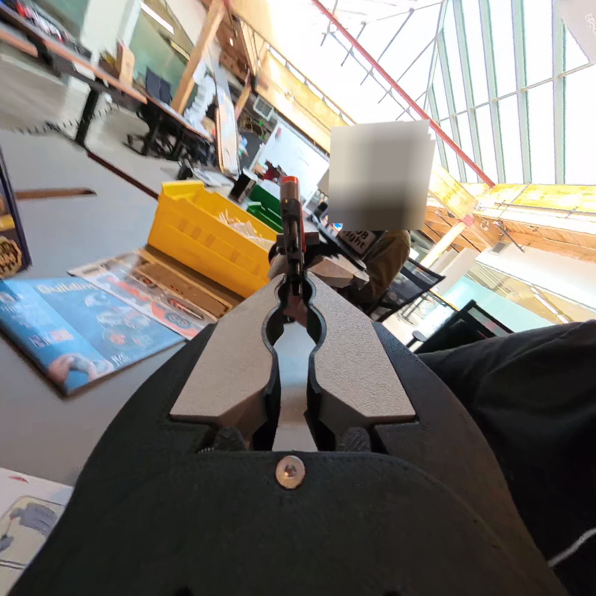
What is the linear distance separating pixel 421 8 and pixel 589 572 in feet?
25.583

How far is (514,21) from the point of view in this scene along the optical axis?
3966 millimetres

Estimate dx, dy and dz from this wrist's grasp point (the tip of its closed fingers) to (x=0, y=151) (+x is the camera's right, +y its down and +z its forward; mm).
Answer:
(-219, -94, 32)

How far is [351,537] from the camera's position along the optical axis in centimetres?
4.2

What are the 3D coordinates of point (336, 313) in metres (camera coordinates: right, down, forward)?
(0.015, 0.006, 0.100)

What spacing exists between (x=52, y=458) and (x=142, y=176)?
763mm

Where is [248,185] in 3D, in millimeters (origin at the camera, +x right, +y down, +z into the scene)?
(-244, -557, 1242)

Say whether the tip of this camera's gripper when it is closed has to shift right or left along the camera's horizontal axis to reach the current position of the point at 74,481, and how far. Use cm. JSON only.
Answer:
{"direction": "left", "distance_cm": 13.5}

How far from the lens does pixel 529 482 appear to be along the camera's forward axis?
0.834 feet

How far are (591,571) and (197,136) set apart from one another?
5.095m

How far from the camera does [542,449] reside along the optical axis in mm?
260

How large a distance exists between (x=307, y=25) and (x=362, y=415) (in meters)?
7.245

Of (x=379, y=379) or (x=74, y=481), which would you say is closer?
(x=379, y=379)

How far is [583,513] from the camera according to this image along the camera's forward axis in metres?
0.223

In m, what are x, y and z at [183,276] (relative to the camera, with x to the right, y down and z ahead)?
(-0.185, -0.035, 0.405)

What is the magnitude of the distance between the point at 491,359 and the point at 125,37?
770.7 centimetres

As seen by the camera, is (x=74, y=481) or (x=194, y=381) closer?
(x=194, y=381)

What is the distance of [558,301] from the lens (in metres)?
4.418

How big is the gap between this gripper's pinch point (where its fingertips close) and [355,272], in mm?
99

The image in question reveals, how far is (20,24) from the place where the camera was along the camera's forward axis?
53.94 inches

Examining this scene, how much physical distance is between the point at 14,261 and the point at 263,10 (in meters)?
7.174

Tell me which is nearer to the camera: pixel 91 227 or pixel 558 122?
pixel 91 227

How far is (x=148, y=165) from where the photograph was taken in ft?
2.709

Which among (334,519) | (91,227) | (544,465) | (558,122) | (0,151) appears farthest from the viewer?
(558,122)

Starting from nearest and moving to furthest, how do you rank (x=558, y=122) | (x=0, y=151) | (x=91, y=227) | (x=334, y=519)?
(x=334, y=519) < (x=0, y=151) < (x=91, y=227) < (x=558, y=122)

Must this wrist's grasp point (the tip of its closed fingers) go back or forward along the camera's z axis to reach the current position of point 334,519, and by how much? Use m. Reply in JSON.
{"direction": "back", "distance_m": 0.109}

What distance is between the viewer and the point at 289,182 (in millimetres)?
120
